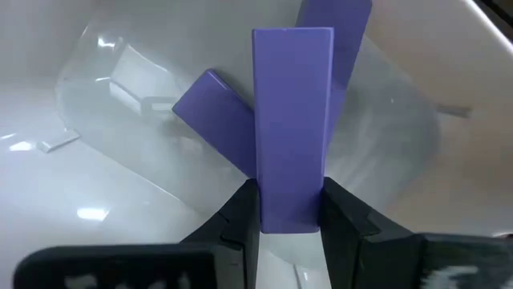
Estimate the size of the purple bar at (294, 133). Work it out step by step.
Real size ≈ 7.0 cm
Opposite edges: (292, 28), (296, 232)
Apparent size = √((296 − 292)² + (232 − 28)²) = 204 px
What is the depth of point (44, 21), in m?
0.10
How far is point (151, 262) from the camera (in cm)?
3.6
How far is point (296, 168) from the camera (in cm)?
8.9
